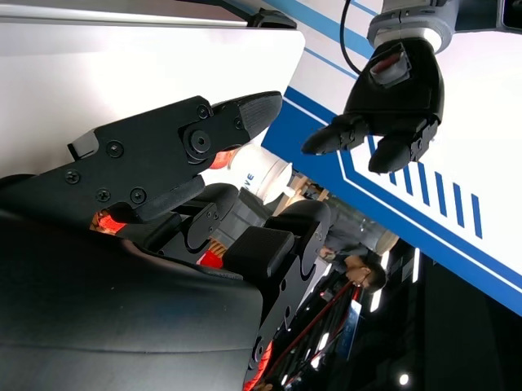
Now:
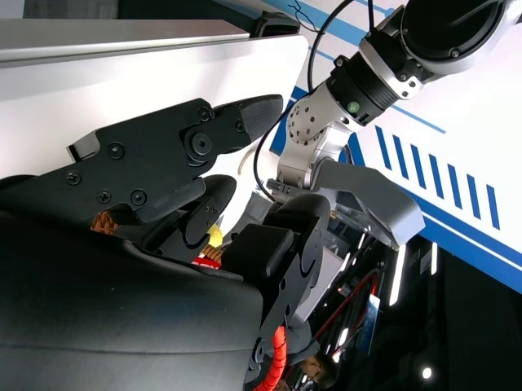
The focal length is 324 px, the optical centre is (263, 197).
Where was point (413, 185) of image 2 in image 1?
[400, 191]
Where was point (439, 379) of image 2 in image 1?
[415, 384]
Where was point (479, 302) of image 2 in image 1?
[457, 311]
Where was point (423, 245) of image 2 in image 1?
[406, 253]
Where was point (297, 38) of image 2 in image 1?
[294, 33]
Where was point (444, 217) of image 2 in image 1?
[429, 224]
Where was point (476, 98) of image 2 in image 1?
[465, 107]
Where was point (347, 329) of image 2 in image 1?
[327, 334]
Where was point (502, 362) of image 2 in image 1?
[476, 370]
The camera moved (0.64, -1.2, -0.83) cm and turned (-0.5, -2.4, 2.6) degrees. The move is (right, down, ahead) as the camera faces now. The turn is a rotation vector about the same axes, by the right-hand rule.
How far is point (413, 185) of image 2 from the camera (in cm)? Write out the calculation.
Match in image 1: (400, 191)
Lens distortion: small
Without the rotation = (400, 191) rotated by (0.5, 2.4, -2.6) degrees = (416, 181)
Parallax in y = 181 - 185 = -4 px, too small to triangulate
Depth: about 108.6 cm
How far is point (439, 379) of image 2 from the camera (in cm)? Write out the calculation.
Match in image 1: (415, 384)
Lens distortion: small
Without the rotation = (415, 384) rotated by (0.5, 2.4, -2.6) degrees = (440, 377)
Parallax in y = 377 - 379 = -2 px, too small to triangulate
Depth: about 307.4 cm
